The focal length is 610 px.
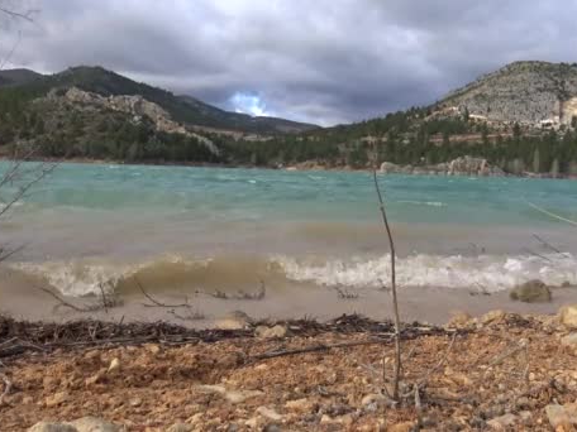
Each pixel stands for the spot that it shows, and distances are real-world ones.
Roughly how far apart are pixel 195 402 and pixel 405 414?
105 centimetres

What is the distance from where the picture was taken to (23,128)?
7338 millimetres

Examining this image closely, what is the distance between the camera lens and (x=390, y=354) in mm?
4145

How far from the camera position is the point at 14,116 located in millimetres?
8744

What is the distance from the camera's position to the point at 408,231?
14994 mm

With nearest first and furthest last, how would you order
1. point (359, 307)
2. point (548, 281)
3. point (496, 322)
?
point (496, 322) → point (359, 307) → point (548, 281)

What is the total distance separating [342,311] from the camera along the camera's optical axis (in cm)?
736

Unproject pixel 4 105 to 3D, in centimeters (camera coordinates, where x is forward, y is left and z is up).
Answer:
(1091, 489, 191)

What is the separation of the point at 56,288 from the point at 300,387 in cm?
610

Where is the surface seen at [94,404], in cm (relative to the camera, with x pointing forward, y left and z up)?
(316, 98, -95)

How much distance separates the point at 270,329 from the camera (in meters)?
5.17

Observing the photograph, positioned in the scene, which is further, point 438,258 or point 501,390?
point 438,258

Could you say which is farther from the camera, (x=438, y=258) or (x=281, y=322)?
(x=438, y=258)

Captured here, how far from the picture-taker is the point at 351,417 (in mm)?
2732

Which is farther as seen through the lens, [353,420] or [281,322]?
[281,322]

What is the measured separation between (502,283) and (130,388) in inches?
282

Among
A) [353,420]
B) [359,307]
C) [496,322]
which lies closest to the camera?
[353,420]

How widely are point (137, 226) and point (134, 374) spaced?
1113cm

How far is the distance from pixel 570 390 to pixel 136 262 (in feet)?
25.6

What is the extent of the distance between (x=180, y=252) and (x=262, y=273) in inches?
76.6

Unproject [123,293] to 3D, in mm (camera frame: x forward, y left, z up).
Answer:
(8300, 2186, -1034)

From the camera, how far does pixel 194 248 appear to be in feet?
37.4

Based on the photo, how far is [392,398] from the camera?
9.32ft
